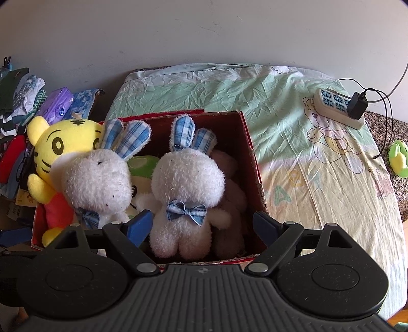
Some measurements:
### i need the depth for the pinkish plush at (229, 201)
240 millimeters

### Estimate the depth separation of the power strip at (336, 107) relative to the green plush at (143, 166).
189 millimeters

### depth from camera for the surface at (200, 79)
516 millimeters

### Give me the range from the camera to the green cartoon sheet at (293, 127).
419 millimeters

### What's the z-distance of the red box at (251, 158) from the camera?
218 millimeters

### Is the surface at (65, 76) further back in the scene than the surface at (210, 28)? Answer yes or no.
yes

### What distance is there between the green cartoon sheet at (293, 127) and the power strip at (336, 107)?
167 millimeters

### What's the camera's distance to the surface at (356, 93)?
360 millimeters

